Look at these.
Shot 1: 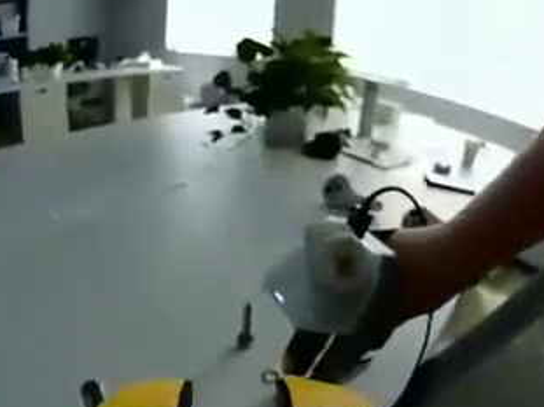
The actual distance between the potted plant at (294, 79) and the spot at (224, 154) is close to 297mm.
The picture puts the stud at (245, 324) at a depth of 380mm.
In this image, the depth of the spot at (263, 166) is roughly 937mm.
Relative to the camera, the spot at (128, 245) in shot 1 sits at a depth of 549mm.
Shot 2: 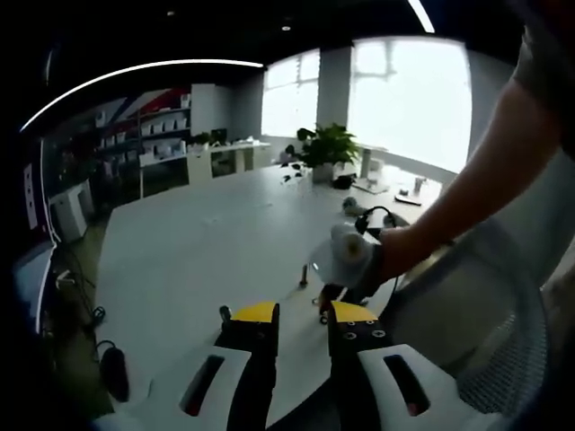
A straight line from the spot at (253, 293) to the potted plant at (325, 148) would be 866mm long.
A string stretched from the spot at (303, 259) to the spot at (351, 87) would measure 3075mm.
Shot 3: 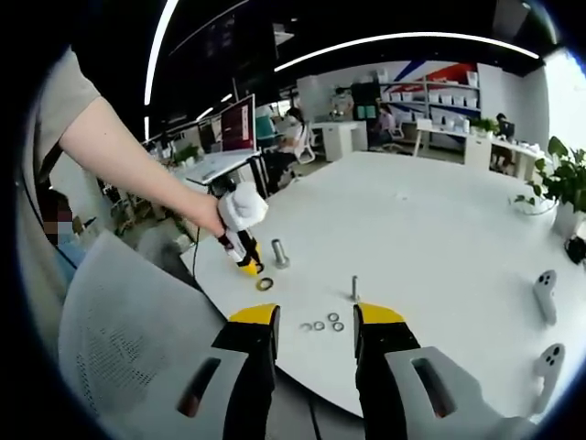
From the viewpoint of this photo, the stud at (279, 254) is 396mm away.
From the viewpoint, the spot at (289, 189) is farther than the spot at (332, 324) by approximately 524mm.
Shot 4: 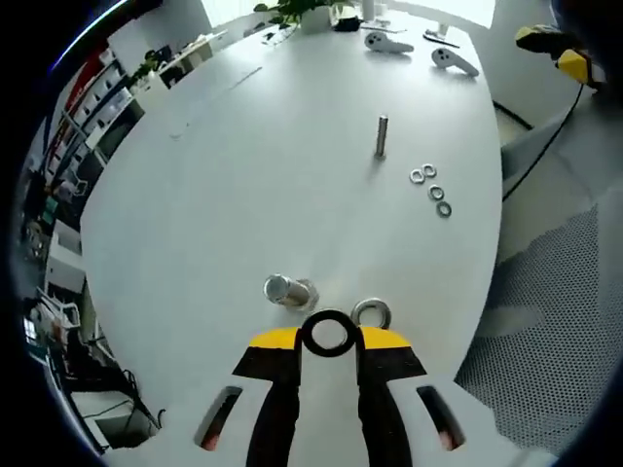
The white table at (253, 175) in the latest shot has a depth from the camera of 242mm.
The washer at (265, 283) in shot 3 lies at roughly 379mm from the camera.
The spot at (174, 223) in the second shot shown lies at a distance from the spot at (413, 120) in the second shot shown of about 2817mm.
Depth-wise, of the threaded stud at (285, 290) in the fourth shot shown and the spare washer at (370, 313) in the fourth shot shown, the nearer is the threaded stud.
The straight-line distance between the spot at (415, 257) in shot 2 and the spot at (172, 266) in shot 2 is 535mm.
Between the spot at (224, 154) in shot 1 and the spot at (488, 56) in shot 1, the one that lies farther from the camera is the spot at (488, 56) in shot 1.
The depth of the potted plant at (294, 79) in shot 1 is 1022mm.
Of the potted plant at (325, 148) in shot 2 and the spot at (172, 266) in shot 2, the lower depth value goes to the spot at (172, 266) in shot 2.
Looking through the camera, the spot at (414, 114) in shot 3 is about 4099mm away.
